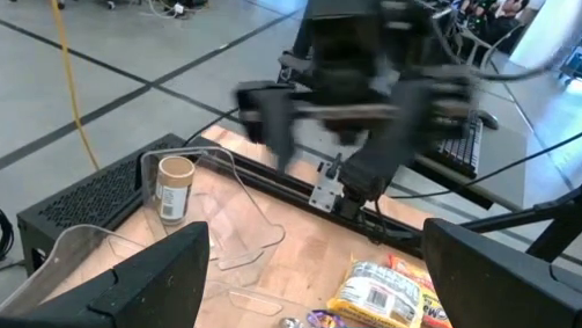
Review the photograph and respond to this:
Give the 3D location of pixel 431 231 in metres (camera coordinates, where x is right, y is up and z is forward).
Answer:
(0.038, -0.018, 0.104)

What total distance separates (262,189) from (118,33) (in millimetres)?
3214

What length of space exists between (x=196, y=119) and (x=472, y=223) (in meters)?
2.15

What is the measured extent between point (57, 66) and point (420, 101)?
2.98 m

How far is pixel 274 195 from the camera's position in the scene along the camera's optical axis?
0.81 metres

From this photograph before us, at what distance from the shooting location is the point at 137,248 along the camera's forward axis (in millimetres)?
593

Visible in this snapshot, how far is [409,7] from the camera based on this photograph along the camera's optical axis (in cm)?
26.1

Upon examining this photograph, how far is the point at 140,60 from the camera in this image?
120.06 inches

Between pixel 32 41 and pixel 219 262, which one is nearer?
pixel 219 262

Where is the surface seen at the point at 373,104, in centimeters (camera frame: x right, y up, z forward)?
(6.1, 4.4, 28.1)

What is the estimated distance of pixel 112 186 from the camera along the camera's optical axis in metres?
1.07

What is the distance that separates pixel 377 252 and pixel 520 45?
5.79 meters

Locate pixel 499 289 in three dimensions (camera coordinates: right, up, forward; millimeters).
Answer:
(42, -25, 76)

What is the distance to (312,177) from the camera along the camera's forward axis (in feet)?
2.95

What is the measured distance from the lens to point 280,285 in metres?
0.63

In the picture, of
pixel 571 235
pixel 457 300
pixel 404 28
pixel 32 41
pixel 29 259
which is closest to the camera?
pixel 457 300

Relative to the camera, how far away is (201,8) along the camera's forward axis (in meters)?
4.66

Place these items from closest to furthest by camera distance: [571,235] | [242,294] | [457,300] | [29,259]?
1. [457,300]
2. [242,294]
3. [571,235]
4. [29,259]

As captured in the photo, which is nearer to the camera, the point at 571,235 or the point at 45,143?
the point at 571,235

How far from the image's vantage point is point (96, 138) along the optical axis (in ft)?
6.88

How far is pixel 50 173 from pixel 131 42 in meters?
1.90

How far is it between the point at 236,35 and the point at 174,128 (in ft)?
7.20
